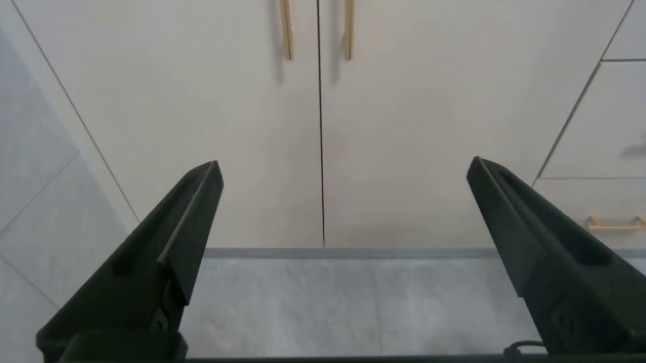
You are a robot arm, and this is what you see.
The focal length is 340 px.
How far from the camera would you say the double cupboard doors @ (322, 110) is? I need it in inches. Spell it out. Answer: twenty-one inches
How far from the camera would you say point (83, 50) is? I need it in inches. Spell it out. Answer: eighteen inches
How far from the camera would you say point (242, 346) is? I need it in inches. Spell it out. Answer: twenty-seven inches
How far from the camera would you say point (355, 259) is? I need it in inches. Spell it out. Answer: thirty-three inches
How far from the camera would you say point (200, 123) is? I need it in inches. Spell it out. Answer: twenty-one inches
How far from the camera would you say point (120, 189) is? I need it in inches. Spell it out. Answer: twenty-five inches
